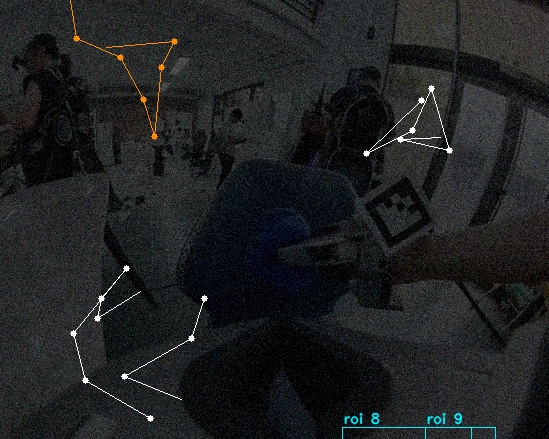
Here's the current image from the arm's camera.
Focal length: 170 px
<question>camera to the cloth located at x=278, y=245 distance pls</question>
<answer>22.2 cm from the camera.</answer>
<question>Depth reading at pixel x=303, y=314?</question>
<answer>About 42.6 cm from the camera.</answer>
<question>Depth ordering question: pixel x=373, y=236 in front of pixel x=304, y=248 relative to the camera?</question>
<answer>yes</answer>
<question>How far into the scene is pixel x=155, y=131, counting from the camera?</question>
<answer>Pixel x=155, y=131 sits about 324.9 cm away.</answer>
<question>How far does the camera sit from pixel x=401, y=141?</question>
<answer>194.6 cm or so.</answer>
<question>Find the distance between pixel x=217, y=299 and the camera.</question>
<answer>Estimated at 30.7 cm.</answer>
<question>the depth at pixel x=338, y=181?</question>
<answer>I'd estimate 36.9 cm.</answer>
